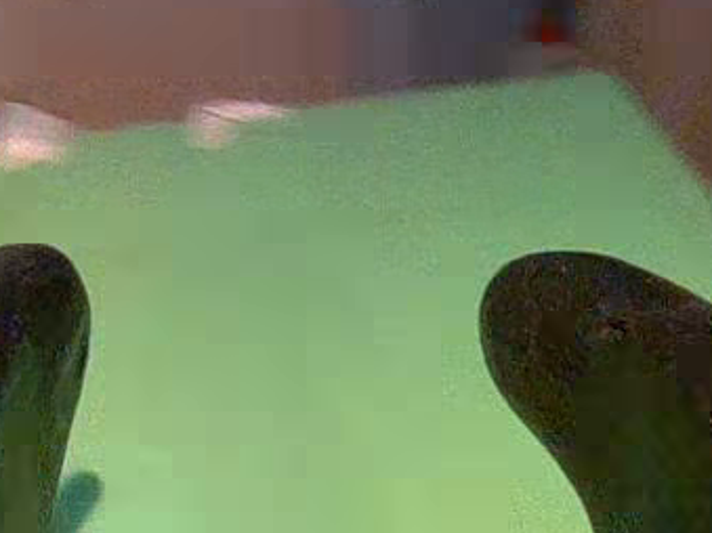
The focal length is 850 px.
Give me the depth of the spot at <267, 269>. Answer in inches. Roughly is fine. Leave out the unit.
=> 16
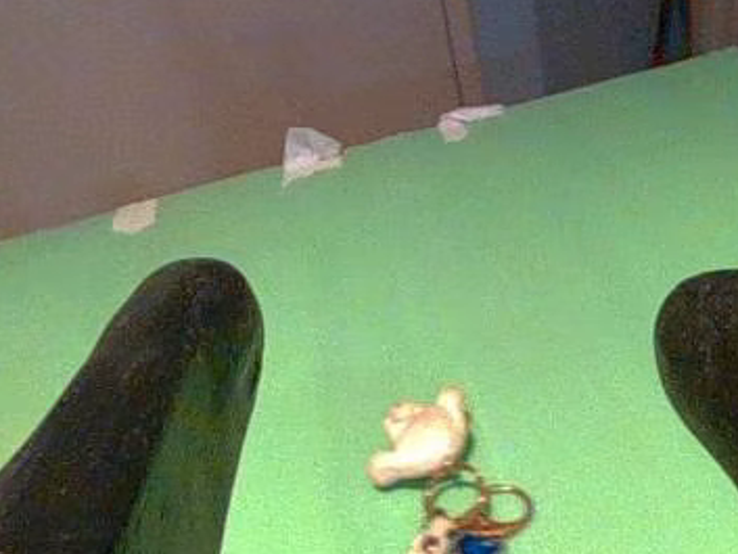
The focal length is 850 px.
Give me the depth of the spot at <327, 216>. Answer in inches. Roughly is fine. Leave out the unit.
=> 22
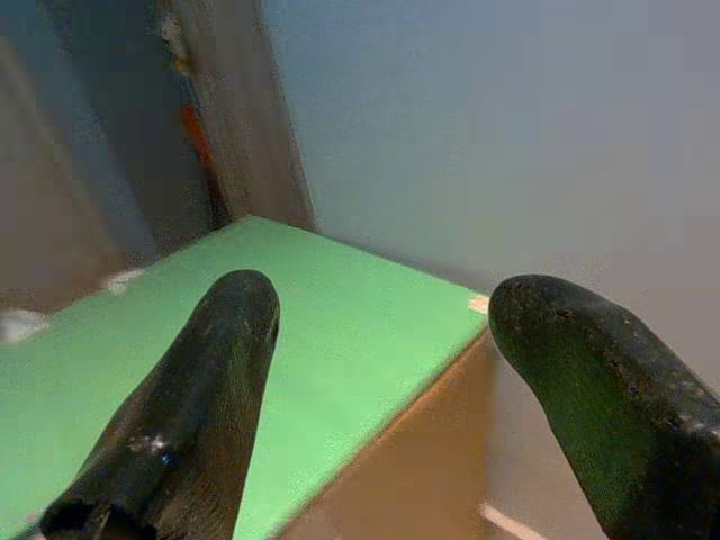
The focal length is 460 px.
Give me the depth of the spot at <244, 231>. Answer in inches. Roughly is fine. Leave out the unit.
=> 28
